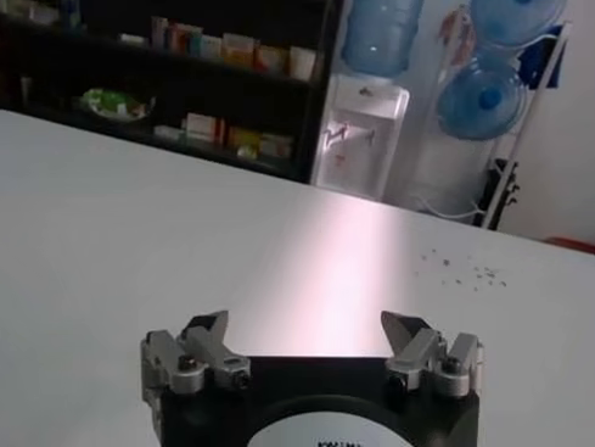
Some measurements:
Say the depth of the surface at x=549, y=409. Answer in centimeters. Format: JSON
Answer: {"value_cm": 32.6}
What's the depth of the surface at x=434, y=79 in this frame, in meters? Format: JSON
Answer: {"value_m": 1.550}
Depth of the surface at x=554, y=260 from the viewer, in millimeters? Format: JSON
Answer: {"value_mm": 582}
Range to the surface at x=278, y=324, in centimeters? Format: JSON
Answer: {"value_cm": 36.0}
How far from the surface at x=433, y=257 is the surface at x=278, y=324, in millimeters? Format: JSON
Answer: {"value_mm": 261}
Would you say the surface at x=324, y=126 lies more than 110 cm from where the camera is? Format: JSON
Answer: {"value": true}
